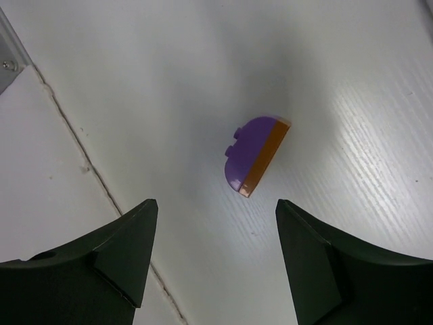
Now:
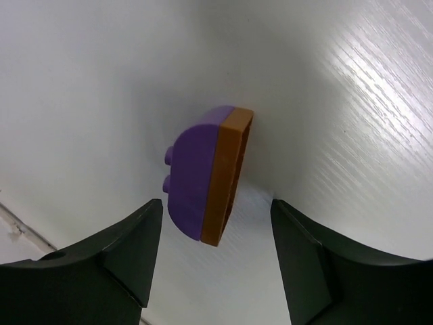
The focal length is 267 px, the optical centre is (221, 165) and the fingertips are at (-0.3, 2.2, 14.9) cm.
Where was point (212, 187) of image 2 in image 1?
[259, 156]
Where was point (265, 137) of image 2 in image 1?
[295, 139]
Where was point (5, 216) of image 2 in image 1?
[82, 152]
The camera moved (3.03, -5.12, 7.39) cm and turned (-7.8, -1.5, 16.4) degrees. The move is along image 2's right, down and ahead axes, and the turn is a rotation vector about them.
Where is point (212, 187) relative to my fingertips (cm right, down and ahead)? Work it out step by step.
Same point in image 1: (259, 156)
Lens distortion: small
Corrected for the turn = (259, 156) rotated by (7.8, 1.5, -16.4) degrees = (257, 108)
Parallax in y = 108 − 187 = -79 px
Pixels from centre = 108 − 165 = -57 px
Depth = (focal length × move down − pixels from centre × move ahead) / parallax = (267 × (-5.12) − (-57) × 7.39) / (-79) = (-1367.04 − (-421.23)) / (-79) = -945.81 / (-79) = 12.0 cm
Right of the camera = (x − centre x) × depth / focal length = (212 − 221) × 12.0 / 267 = -0.4 cm
Down from the camera = (y − centre y) × depth / focal length = (187 − 165) × 12.0 / 267 = 1.0 cm
Offset = (right, down, depth) − fingertips = (-0.4, 1.0, 12.0) − (-0.3, 2.2, 14.9) = (-0.1, -1.2, -2.9) cm
Would the fingertips close on that exact spot? no
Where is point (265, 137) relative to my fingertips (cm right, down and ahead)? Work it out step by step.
Same point in image 1: (295, 139)
Lens distortion: small
Corrected for the turn = (295, 139) rotated by (7.8, 1.5, -16.4) degrees = (289, 80)
Parallax in y = 80 − 137 = -57 px
Pixels from centre = 80 − 165 = -85 px
Depth = (focal length × move down − pixels from centre × move ahead) / parallax = (267 × (-5.12) − (-85) × 7.39) / (-57) = (-1367.04 − (-628.15)) / (-57) = -738.89 / (-57) = 13.0 cm
Right of the camera = (x − centre x) × depth / focal length = (265 − 221) × 13.0 / 267 = 2.1 cm
Down from the camera = (y − centre y) × depth / focal length = (137 − 165) × 13.0 / 267 = -1.4 cm
Offset = (right, down, depth) − fingertips = (2.1, -1.4, 13.0) − (-0.3, 2.2, 14.9) = (2.4, -3.6, -1.9) cm
Would the fingertips close on that exact spot? no
